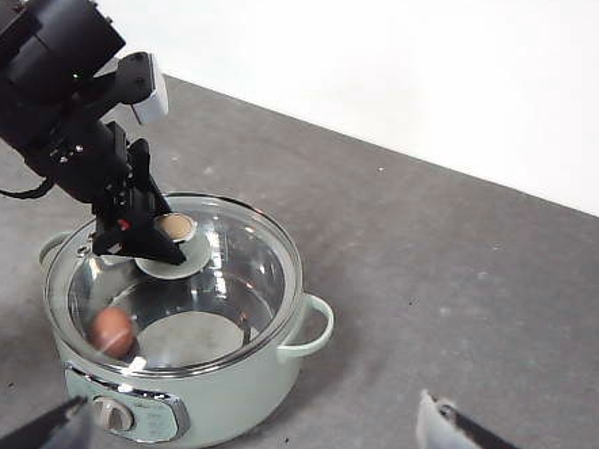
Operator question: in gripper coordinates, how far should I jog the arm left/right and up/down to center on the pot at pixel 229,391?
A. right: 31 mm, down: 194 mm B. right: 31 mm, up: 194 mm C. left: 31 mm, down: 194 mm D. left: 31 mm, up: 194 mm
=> C.
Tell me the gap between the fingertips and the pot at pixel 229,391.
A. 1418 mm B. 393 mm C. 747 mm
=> B.
